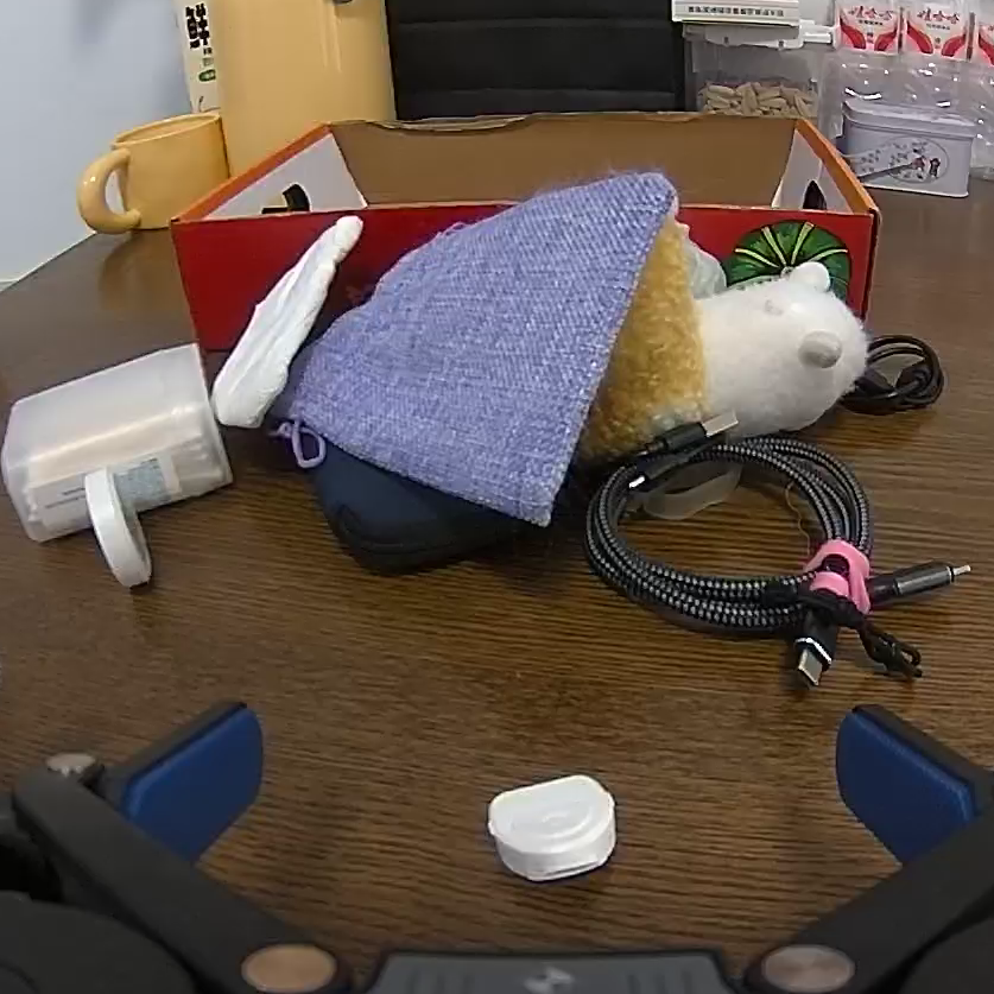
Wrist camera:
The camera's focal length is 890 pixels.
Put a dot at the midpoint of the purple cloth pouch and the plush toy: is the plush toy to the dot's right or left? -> Right.
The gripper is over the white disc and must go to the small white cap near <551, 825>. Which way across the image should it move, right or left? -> Right.
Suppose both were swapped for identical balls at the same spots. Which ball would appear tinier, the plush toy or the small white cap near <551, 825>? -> The plush toy.
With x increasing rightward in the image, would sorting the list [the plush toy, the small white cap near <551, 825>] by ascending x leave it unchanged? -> No.
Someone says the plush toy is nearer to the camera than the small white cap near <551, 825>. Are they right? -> No.
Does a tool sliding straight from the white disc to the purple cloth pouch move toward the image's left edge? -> No.
